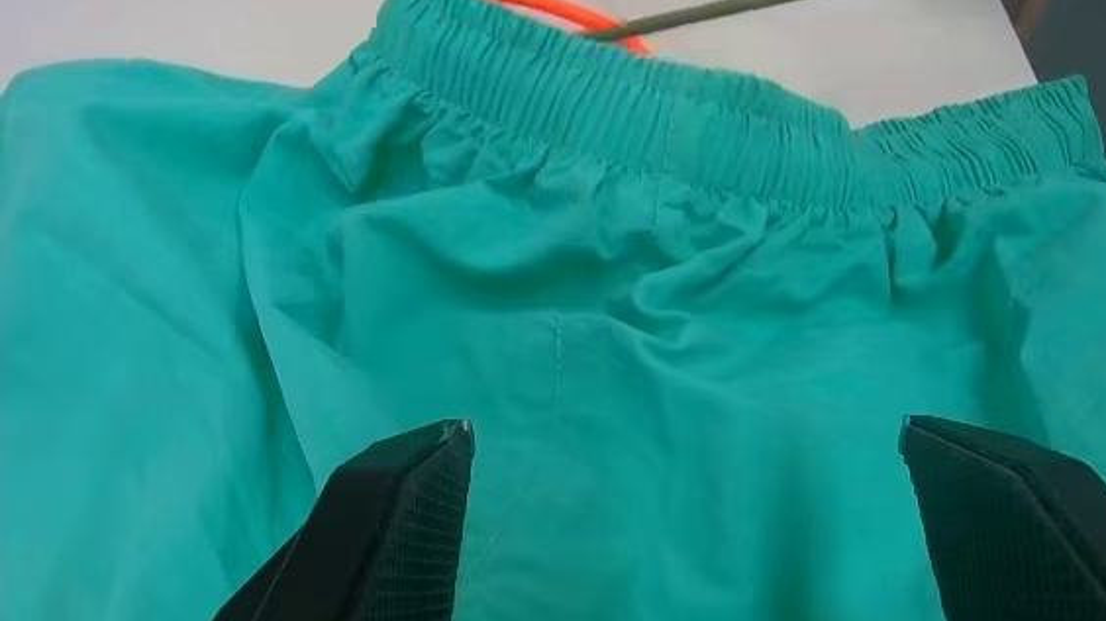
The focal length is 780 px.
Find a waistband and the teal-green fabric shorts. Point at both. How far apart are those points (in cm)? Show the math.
Waistband: pixel (726, 132), depth ≈ 17.6 cm
Teal-green fabric shorts: pixel (687, 292), depth ≈ 16.8 cm
Gap across the image ≈ 3.9 cm
Depth gap = 17.6 - 16.8 = 0.8 cm
Straight-line distance = √(gap across the image² + depth gap²) = √(3.9² + 0.8²) = 4.0 cm
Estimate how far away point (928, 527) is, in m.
0.098
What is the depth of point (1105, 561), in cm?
6.5
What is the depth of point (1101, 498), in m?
0.073
